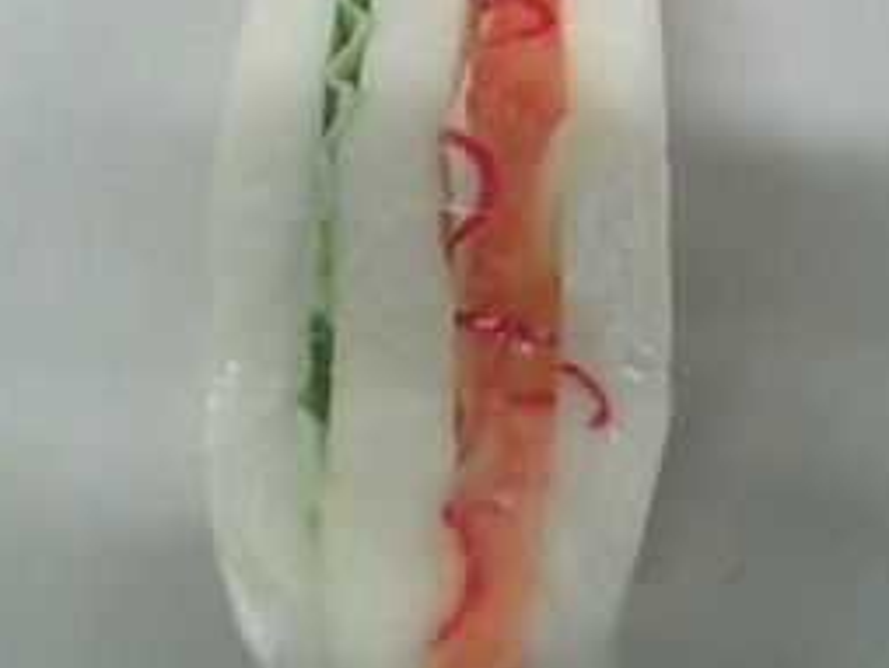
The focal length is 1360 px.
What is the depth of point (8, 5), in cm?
21.3
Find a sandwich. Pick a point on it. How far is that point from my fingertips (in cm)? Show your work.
Where the fingertips would meet: at (430, 645), depth ≈ 16.3 cm
Sandwich: at (442, 368), depth ≈ 13.4 cm
Forward = object depth - fingertip depth = 13.4 - 16.3 = -2.9 cm
Right of the fingertips ≈ 0.3 cm
Down from the fingertips ≈ -3.7 cm
Total distance = √(forward² + right² + down²) = √((-2.9)² + 0.3² + (-3.7)²) = 4.7 cm
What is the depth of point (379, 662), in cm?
12.2
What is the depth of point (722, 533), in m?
0.232
